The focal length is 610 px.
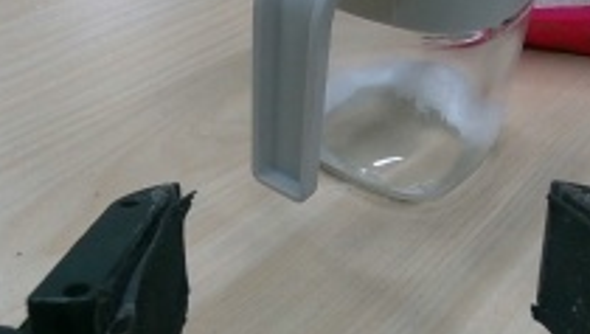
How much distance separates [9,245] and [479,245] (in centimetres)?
15.5

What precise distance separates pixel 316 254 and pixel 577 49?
185mm

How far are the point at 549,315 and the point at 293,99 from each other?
3.64 inches

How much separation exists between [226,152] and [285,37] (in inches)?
3.42

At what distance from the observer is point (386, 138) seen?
0.789 feet

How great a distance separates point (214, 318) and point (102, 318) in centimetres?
11.4

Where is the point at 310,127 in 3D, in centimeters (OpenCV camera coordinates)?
(0.4, -1.1, 16.9)

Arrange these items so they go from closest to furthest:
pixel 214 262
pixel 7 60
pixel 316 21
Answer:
pixel 316 21, pixel 214 262, pixel 7 60

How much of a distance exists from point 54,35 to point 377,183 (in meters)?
0.194

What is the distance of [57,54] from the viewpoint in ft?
0.985

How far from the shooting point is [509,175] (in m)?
0.229

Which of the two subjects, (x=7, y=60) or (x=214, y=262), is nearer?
(x=214, y=262)

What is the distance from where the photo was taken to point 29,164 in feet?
0.770

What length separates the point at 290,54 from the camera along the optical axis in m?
0.161

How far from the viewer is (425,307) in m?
0.181

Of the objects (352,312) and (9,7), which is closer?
(352,312)

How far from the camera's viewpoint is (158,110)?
26.2 cm

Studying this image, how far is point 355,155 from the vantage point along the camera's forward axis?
9.21 inches

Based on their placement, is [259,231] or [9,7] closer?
[259,231]

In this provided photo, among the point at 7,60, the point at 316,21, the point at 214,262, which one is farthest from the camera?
the point at 7,60

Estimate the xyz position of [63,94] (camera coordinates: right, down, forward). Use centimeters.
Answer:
(-10.2, -3.2, 27.2)

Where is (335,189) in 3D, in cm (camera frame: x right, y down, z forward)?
(1.5, 0.8, 22.3)

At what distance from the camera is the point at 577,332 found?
0.087 meters
